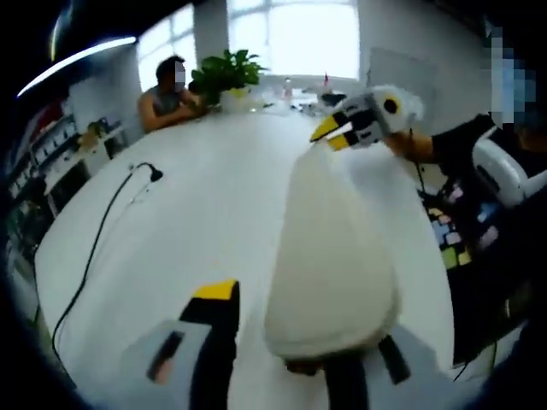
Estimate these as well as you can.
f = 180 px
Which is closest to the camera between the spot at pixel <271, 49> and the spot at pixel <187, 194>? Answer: When the spot at pixel <271, 49> and the spot at pixel <187, 194> are compared by distance to the camera, the closer is the spot at pixel <187, 194>.
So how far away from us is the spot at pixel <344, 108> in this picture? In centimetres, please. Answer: In this image, the depth of the spot at pixel <344, 108> is roughly 22.8 cm.
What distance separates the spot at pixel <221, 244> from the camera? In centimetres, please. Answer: Measured from the camera, the spot at pixel <221, 244> is 22.7 cm away.
